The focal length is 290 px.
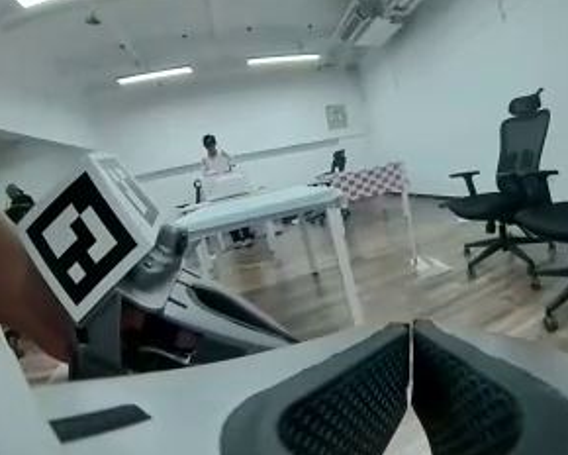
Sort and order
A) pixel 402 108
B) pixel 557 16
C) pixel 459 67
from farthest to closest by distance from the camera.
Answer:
pixel 402 108, pixel 459 67, pixel 557 16

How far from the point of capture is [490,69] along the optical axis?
7.307 feet

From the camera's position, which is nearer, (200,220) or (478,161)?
(200,220)

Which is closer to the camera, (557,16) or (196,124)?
(557,16)

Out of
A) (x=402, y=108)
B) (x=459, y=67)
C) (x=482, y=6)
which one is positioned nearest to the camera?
(x=482, y=6)

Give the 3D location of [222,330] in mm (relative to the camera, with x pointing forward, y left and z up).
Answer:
(203, 42, -66)

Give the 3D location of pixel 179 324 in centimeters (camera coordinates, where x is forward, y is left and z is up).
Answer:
(19.3, 6.6, -5.9)

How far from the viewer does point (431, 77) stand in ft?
10.834

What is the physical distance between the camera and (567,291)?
84.8 cm

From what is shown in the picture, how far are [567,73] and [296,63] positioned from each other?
503.0 centimetres

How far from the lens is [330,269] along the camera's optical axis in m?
2.568

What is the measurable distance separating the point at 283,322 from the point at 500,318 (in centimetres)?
126.0

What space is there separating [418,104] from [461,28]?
1.451 meters

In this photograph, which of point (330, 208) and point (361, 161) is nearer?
point (330, 208)

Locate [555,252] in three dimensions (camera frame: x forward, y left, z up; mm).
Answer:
(1353, -1669, -238)

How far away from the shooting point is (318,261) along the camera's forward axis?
2893mm

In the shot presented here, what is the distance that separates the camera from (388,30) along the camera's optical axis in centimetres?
356.1

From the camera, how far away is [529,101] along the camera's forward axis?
52.68 inches

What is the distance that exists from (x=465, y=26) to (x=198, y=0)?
3502 millimetres

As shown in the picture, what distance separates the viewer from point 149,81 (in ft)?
17.881

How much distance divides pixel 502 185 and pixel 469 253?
567 mm

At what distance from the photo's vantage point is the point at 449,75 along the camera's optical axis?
2.932m

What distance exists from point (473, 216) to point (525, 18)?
2.060m
